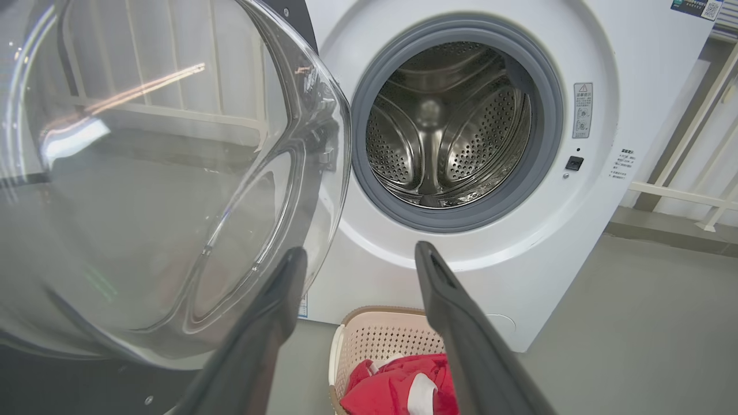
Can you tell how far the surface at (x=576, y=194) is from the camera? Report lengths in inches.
17.4 inches
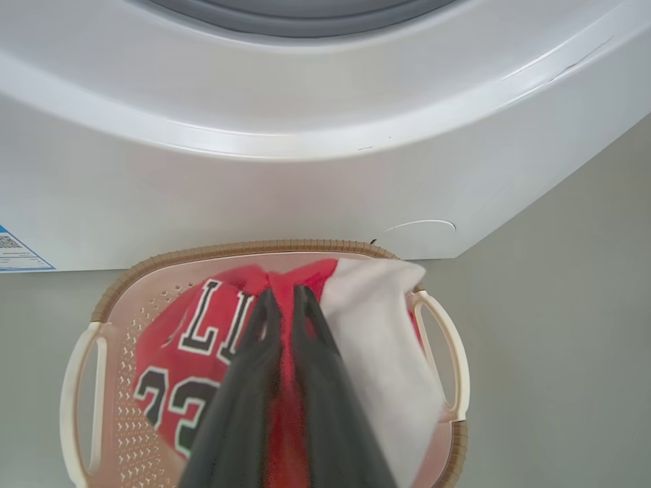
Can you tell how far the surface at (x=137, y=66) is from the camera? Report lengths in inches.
6.6 inches
